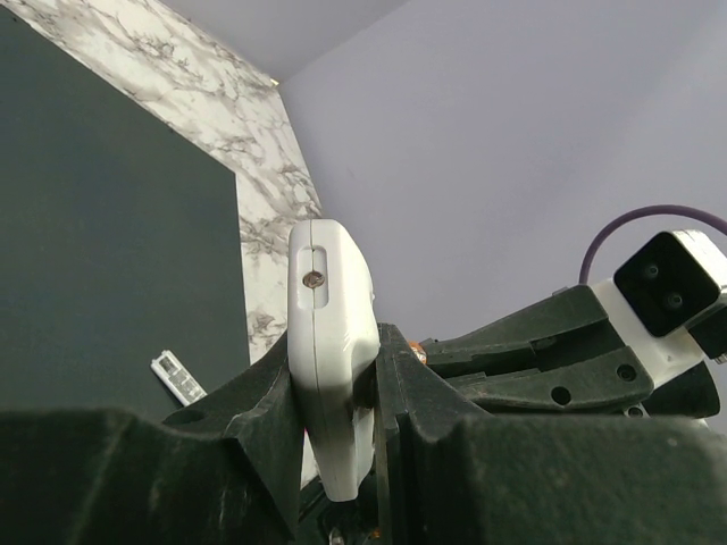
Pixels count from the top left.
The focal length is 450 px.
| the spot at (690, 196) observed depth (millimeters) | 698 |
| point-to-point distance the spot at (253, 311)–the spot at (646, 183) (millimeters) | 652 |
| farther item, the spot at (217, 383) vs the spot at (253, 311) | spot at (253, 311) |
